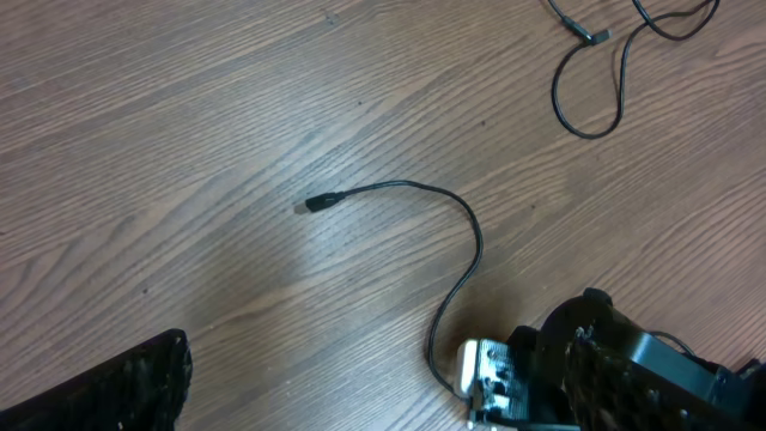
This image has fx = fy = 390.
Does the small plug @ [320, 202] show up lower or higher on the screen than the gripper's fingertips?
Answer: Higher.
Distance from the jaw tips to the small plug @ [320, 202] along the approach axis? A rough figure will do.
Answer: 28 cm.
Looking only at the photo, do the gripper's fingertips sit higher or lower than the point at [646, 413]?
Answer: Higher.
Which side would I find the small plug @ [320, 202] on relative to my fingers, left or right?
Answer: Left.
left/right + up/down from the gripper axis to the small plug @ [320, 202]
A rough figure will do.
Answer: 6 cm to the left; 8 cm down.
